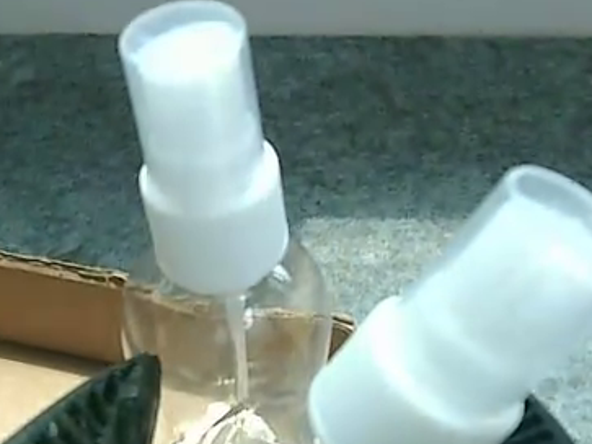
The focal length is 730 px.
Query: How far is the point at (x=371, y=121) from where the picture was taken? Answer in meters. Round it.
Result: Approximately 0.31 m.
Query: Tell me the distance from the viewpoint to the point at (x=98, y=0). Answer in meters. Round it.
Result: Approximately 0.33 m.
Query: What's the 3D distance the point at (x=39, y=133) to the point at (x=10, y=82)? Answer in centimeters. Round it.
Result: Approximately 4 cm.
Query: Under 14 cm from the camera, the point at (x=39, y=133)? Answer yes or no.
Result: No.
